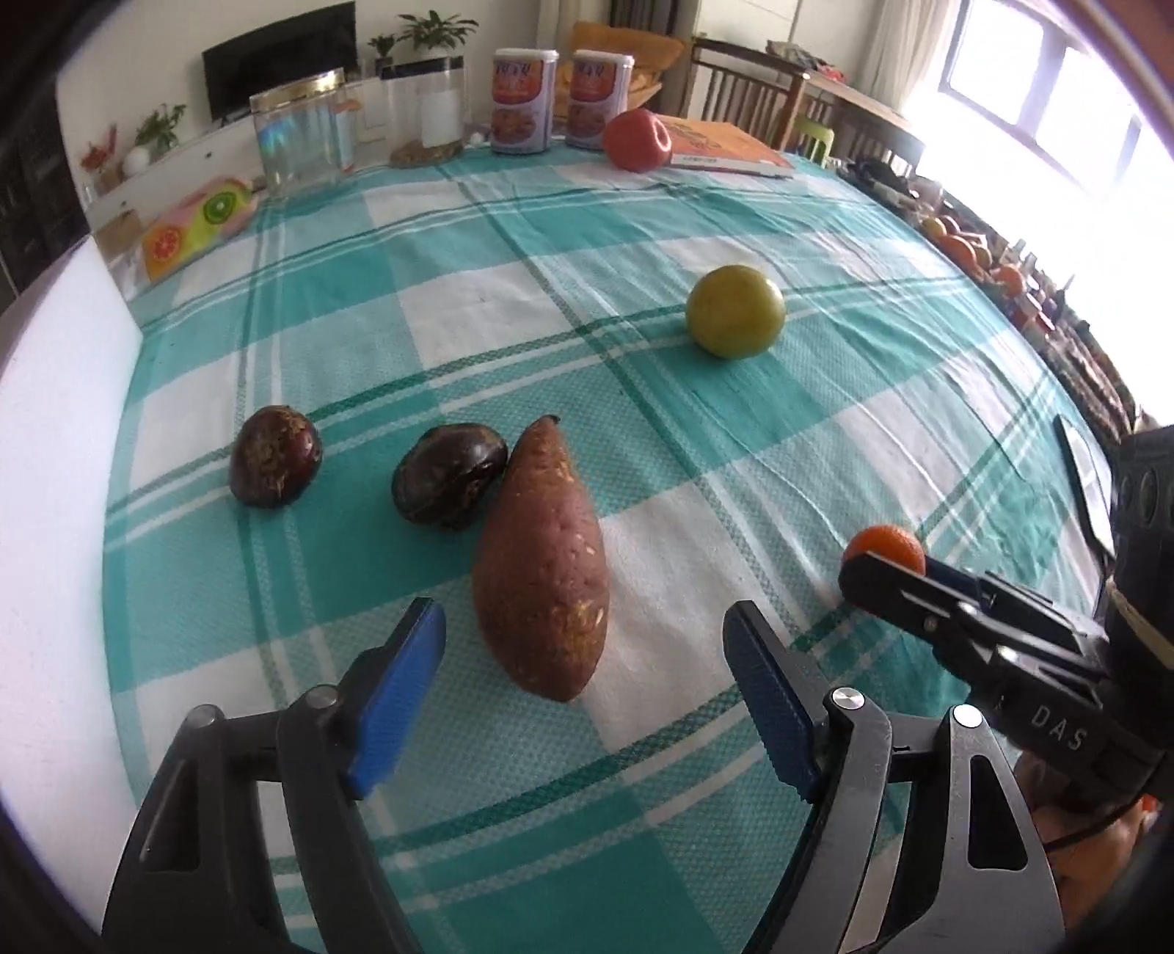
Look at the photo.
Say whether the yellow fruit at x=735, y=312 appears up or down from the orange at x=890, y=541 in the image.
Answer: up
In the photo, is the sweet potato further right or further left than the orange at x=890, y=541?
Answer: left
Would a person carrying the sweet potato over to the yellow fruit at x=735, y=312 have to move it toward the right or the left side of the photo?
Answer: right
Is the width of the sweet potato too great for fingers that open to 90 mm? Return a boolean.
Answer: false
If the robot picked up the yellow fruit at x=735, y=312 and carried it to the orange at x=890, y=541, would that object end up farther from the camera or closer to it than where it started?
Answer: closer
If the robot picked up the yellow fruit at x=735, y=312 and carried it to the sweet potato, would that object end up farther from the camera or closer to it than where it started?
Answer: closer
